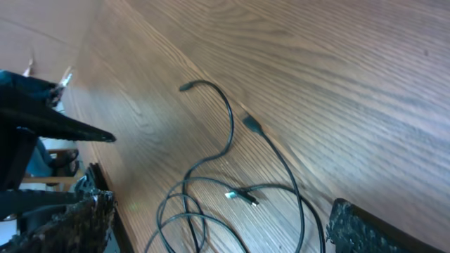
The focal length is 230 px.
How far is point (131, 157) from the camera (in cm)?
50.0
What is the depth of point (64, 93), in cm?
80.7
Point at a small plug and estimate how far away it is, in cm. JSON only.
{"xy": [235, 194], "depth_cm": 32.8}
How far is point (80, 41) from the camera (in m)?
0.74
